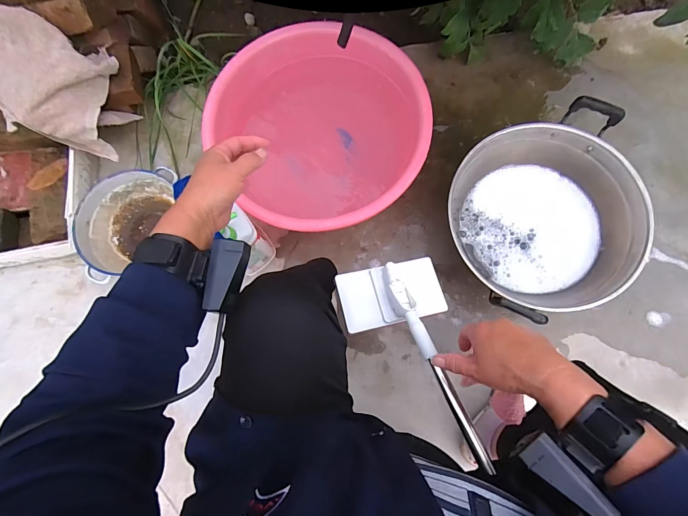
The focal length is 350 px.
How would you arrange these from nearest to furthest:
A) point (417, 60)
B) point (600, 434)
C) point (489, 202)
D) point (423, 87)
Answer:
point (600, 434), point (423, 87), point (489, 202), point (417, 60)

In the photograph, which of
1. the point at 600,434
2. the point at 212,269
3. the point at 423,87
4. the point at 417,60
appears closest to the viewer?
the point at 600,434

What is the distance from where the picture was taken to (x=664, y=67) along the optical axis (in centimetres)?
80.7

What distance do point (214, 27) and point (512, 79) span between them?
80.0cm

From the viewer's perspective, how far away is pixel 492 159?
28.90 inches

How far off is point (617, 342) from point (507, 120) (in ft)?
1.78

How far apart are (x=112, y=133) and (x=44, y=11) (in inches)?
9.75

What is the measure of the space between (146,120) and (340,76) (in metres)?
0.46

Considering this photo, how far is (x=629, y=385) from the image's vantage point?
711 mm

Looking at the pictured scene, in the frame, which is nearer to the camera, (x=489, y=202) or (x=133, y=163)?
(x=489, y=202)

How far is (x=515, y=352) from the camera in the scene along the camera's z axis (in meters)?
0.31

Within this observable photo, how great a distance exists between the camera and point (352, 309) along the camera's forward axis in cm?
50.9

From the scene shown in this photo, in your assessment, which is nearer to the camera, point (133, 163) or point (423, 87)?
point (423, 87)

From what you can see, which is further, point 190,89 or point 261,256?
point 190,89

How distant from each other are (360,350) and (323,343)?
390mm

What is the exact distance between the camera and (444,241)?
0.78 meters

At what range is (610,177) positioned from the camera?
675 millimetres

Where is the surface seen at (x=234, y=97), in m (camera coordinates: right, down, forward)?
(-0.228, -0.335, 0.724)

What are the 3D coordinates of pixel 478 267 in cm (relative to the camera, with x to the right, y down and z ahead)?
(28.4, 2.0, 73.5)

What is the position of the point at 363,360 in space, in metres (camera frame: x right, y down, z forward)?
(0.041, 0.218, 0.741)

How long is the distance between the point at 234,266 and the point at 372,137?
56.8 cm

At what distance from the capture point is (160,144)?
856 millimetres

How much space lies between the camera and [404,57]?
0.68 m
